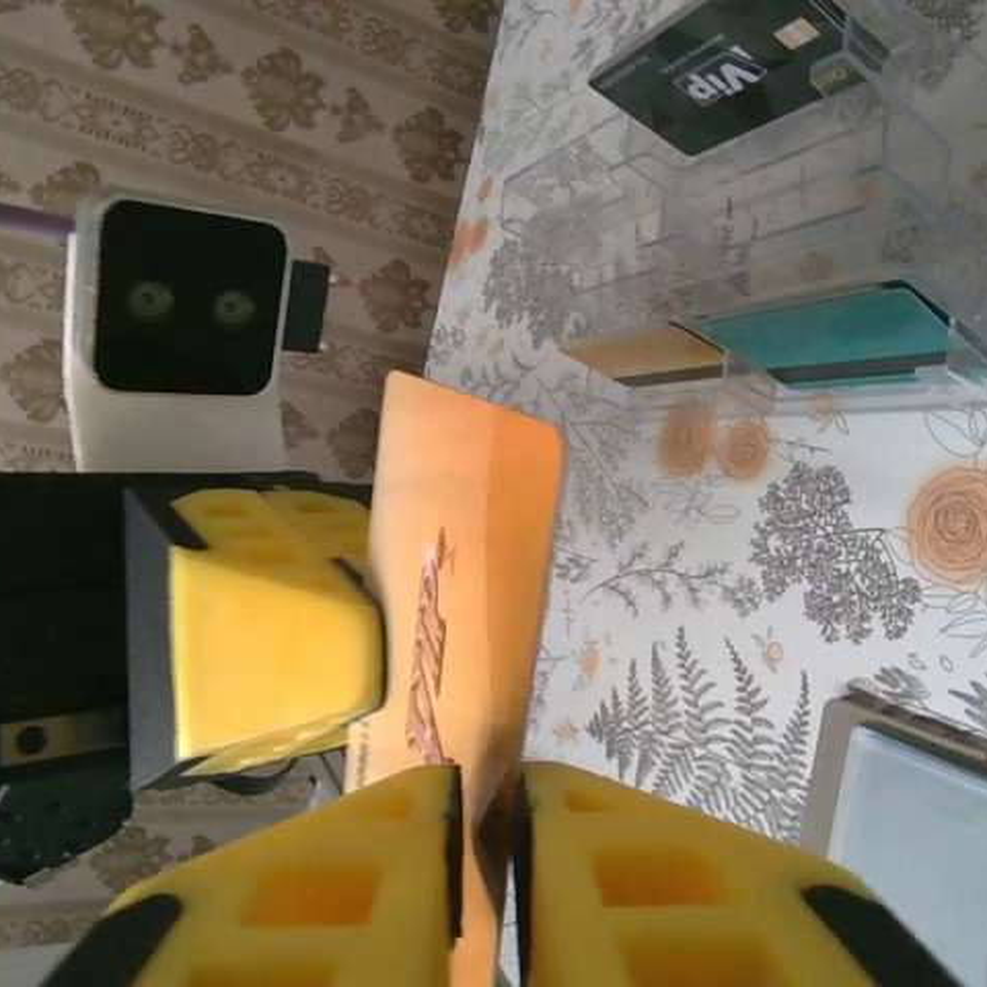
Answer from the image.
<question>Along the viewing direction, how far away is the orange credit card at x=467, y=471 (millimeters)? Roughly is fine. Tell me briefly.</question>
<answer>98mm, roughly.</answer>
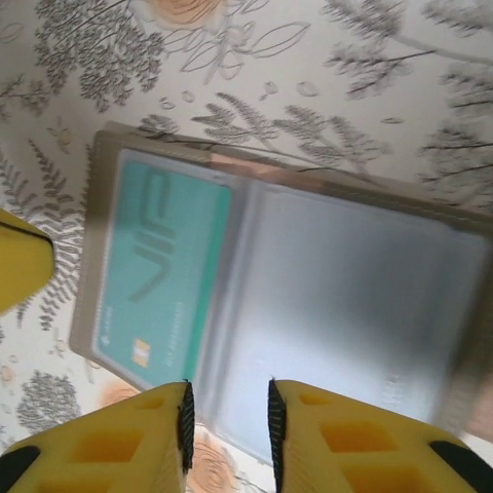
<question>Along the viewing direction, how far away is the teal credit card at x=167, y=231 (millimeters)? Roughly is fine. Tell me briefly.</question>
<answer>154mm, roughly.</answer>
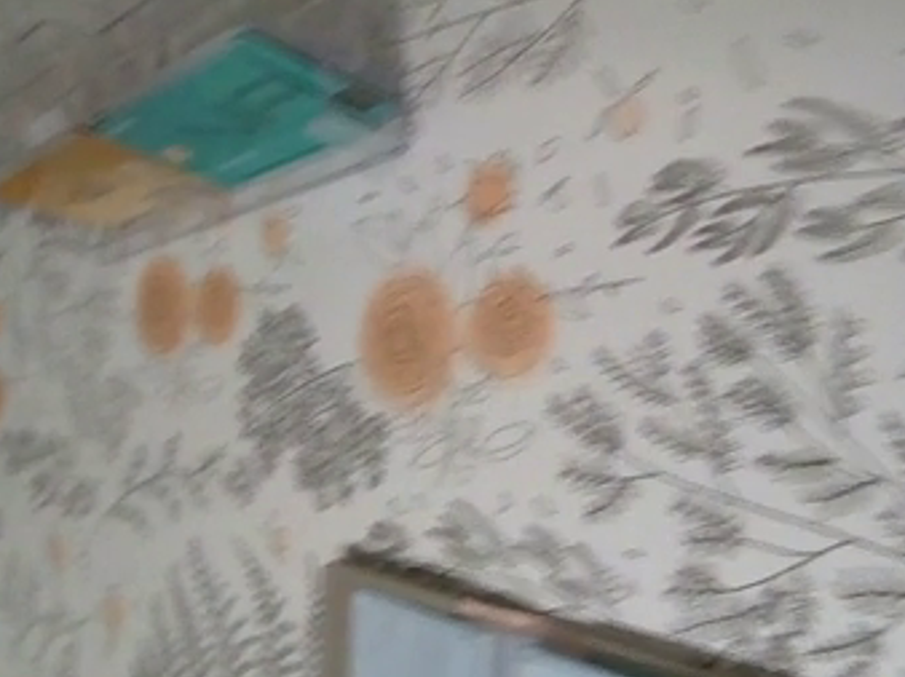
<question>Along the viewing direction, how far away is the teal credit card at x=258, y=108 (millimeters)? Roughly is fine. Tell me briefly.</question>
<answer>306mm, roughly.</answer>
